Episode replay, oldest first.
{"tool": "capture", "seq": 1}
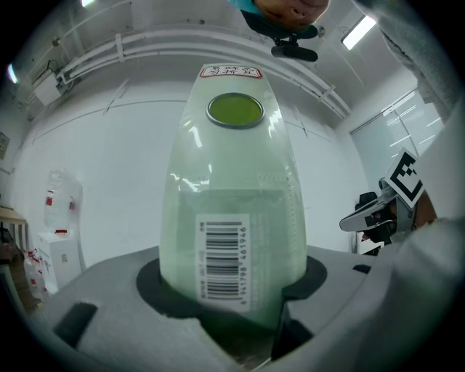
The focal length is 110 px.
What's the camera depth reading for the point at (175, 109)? Around 33.1 inches
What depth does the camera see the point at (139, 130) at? Around 27.7 inches
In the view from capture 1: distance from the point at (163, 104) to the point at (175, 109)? Around 6.9 inches
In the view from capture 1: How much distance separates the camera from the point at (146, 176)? Around 25.4 inches
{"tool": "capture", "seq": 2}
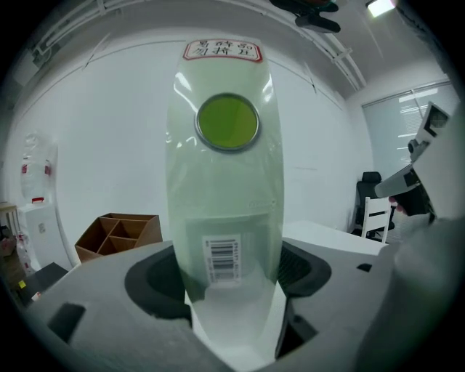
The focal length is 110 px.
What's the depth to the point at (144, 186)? Around 18.2 inches
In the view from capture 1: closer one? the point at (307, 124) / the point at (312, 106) The point at (307, 124)
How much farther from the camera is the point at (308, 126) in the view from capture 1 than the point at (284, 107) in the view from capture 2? 27.7 inches
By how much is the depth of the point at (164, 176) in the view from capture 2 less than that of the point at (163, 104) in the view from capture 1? 13.1 inches
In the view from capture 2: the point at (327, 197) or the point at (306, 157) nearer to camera The point at (306, 157)
